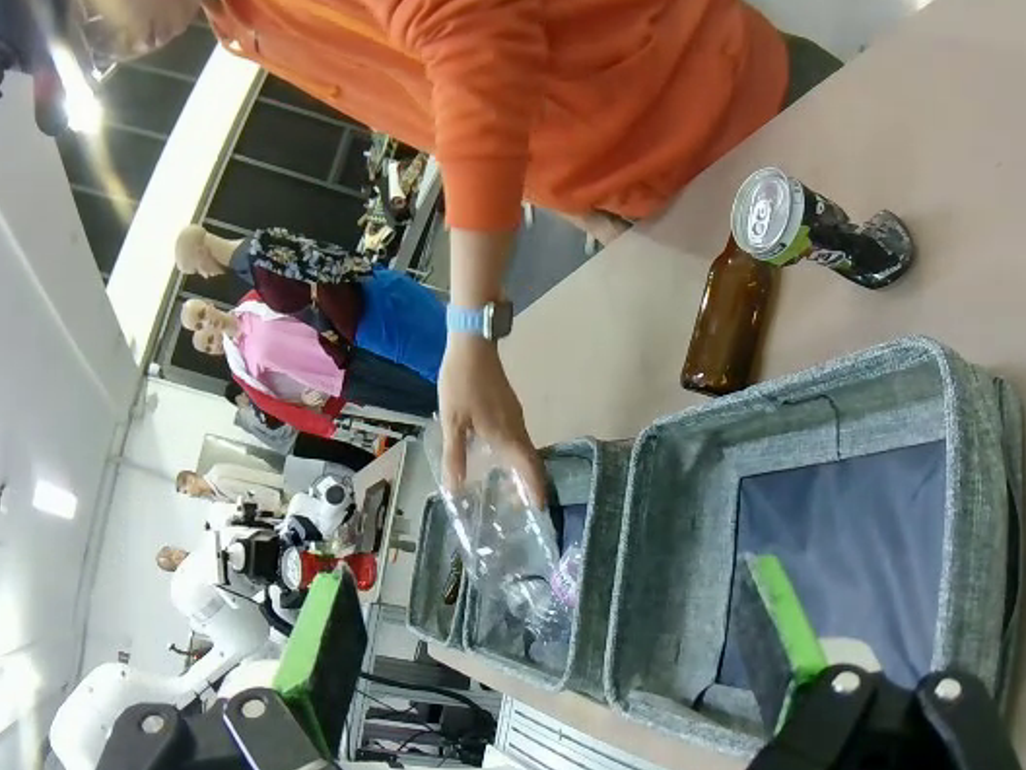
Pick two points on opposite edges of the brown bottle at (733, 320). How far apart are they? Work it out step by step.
True size ≈ 5.6 cm
Edge pixels: (698, 310), (761, 328)
Size in pixels = √((761 - 698)² + (328 - 310)²) = 66 px
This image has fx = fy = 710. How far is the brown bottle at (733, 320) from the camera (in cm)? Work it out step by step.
Depth = focal length · true size / size in pixels = 710 · 5.6 / 66 = 60.2 cm
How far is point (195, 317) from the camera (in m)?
2.875
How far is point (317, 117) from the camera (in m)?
5.780
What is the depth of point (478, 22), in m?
0.558
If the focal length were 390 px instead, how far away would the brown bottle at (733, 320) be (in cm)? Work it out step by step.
Depth = focal length · true size / size in pixels = 390 · 5.6 / 66 = 33.1 cm
